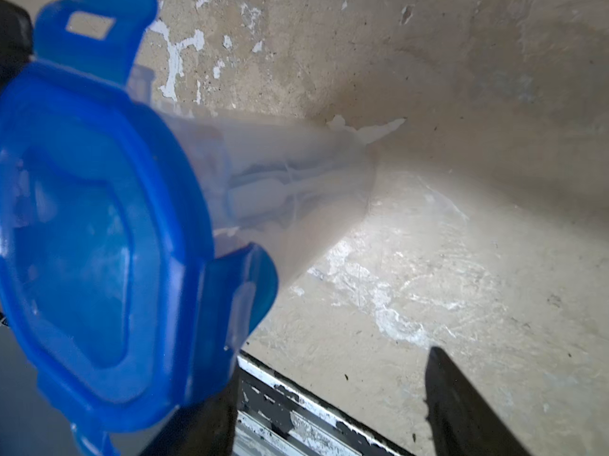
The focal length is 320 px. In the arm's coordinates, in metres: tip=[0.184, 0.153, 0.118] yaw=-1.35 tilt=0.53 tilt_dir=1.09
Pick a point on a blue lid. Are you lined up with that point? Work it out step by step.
Blue lid: at (132, 313)
Where the gripper would land: (405, 252)
Offset right in the image: about -0.033 m
Offset up in the image: about 0.026 m, after correcting for the viewing angle (in raw pixels, the point is below the landing spot)
Image right, in the arm's axes = (cos(yaw), sin(yaw)) = (cos(-1.35), sin(-1.35)) = (0.219, -0.976)
Image up, in the arm's axes = (-sin(yaw), cos(yaw)) = (0.976, 0.219)
Move = offset right * image right + offset up * image up = -0.033 * (0.219, -0.976) + 0.026 * (0.976, 0.219) = (0.018, 0.038) m
New position = tip + move = (0.184, 0.153) + (0.018, 0.038) = (0.202, 0.191) m
Distance to move = sqrt(0.018^2 + 0.038^2) = 0.042 m
Lined up (within 0.02 m)? 0.042 >= 0.02, so no
